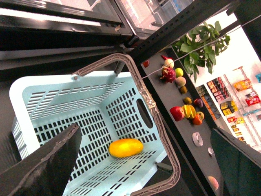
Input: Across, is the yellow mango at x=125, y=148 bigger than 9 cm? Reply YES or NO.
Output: NO
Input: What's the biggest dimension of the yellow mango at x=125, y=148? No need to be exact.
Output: 12 cm.
